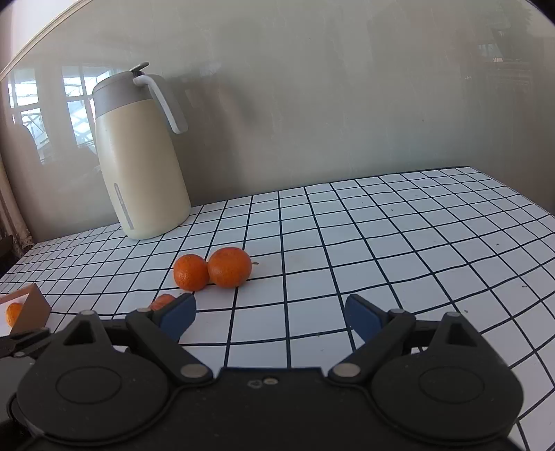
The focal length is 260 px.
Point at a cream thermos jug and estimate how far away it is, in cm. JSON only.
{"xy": [139, 165], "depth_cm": 34.4}
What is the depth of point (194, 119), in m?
0.439
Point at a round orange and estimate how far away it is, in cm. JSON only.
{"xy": [230, 265], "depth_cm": 24.0}
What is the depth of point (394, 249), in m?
0.259
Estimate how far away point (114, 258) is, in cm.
35.8
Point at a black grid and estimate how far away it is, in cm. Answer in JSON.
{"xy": [428, 243], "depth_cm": 25.2}
